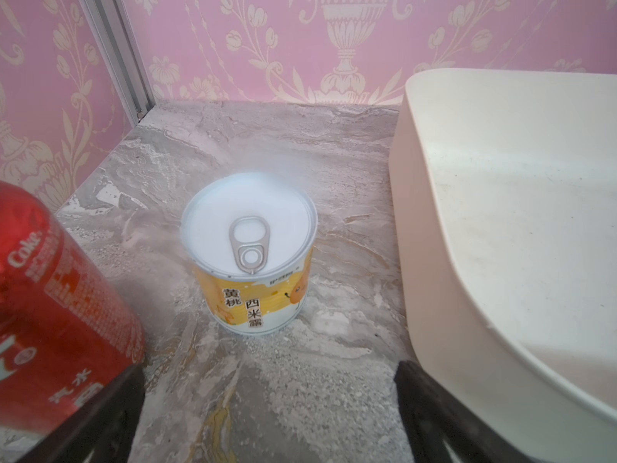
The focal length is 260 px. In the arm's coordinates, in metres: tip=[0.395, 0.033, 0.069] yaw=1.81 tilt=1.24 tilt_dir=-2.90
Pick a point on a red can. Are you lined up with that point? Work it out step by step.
Red can: at (23, 332)
Where the gripper would land if lowered vertically: (272, 411)
Error right in the picture ≈ -0.079 m
Error up in the picture ≈ 0.005 m
Picture right, in the arm's axes = (cos(yaw), sin(yaw)) = (cos(1.81), sin(1.81)) = (-0.237, 0.972)
Picture up, in the arm's axes = (-sin(yaw), cos(yaw)) = (-0.972, -0.237)
Move = error right * picture right + error up * picture up = -0.079 * (-0.237, 0.972) + 0.005 * (-0.972, -0.237) = (0.014, -0.078) m
Target = tip + move = (0.395, 0.033) + (0.014, -0.078) = (0.409, -0.045) m
Distance to move = sqrt(0.014^2 + (-0.078)^2) = 0.079 m
Lined up (within 0.02 m)? 0.079 >= 0.02, so no
